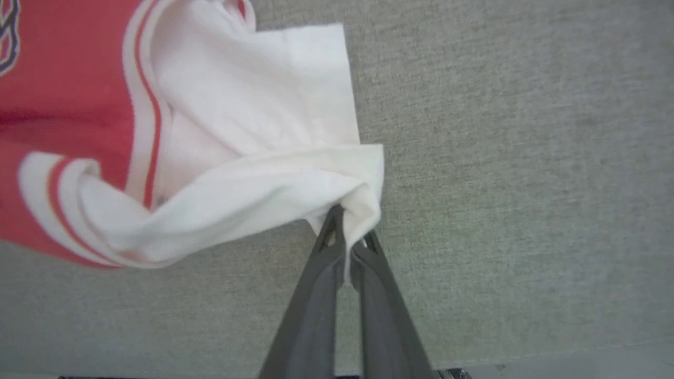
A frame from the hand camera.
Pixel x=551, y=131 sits 9.0 cm from the camera.
